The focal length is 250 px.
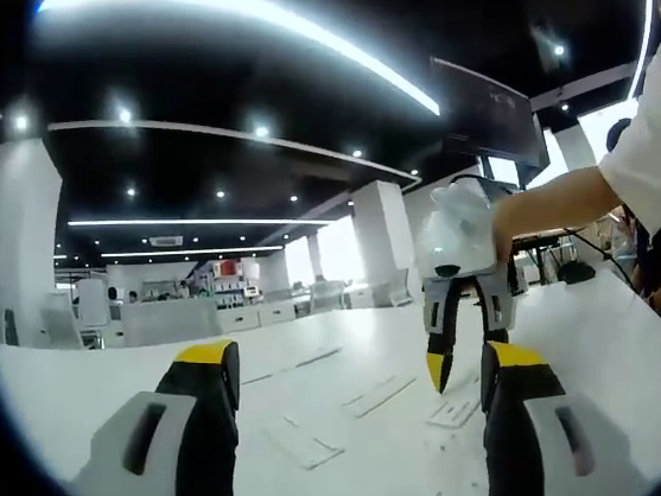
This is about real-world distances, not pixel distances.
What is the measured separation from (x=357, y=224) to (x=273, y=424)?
505.1cm

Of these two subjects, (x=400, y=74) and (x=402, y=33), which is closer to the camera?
(x=402, y=33)

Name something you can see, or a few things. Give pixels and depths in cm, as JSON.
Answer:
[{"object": "white tabletop", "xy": [325, 356], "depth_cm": 47.9}, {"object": "forearm", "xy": [555, 202], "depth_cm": 18.4}]

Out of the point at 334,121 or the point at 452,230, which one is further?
the point at 334,121

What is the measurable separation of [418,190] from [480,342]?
5.51 metres

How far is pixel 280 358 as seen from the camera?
0.50 meters

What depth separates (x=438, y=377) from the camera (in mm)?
225

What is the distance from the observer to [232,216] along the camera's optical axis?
15.938 feet

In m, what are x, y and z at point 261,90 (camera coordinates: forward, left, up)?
(2.251, 0.787, 1.673)

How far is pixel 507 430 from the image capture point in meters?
0.05

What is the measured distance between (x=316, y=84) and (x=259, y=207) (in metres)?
3.03

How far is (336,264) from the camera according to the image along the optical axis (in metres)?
5.98

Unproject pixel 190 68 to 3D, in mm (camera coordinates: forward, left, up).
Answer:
(1649, 1403, 1675)

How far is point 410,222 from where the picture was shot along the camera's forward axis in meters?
5.44

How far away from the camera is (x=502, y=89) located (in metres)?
0.72

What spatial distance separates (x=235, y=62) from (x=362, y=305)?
323.7 centimetres

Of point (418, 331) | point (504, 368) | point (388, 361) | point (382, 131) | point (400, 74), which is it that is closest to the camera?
point (504, 368)

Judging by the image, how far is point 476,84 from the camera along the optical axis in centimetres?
69.4
